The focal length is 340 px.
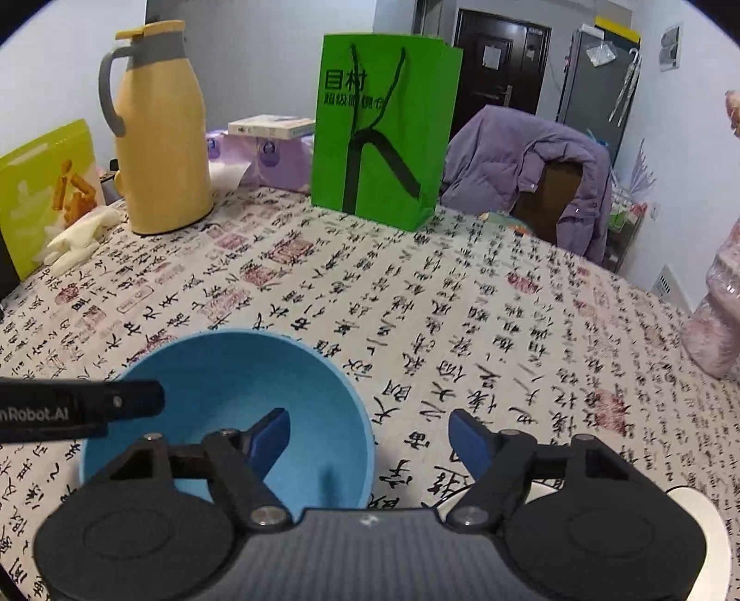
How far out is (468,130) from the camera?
94.0 centimetres

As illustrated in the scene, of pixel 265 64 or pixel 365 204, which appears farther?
pixel 265 64

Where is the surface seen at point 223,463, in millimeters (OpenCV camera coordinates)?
(-36, 31, 74)

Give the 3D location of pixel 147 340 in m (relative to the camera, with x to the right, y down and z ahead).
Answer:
(-0.212, 0.006, 0.277)

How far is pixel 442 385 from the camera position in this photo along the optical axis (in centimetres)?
27.7

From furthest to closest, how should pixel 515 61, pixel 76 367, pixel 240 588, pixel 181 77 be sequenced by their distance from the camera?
pixel 515 61 > pixel 181 77 > pixel 76 367 > pixel 240 588

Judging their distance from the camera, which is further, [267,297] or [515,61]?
[515,61]

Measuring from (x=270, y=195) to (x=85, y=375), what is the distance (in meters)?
0.42

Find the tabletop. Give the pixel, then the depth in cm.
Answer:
(416, 287), 37.4 cm

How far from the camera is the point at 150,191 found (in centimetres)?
37.9

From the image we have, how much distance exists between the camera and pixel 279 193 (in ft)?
1.79

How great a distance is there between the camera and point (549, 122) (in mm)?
838

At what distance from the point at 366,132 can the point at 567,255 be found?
0.37 meters

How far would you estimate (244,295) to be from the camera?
0.34 metres

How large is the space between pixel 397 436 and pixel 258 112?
3.38 m

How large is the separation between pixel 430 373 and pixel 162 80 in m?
0.48

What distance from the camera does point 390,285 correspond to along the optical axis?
14.63 inches

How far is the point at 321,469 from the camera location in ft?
0.60
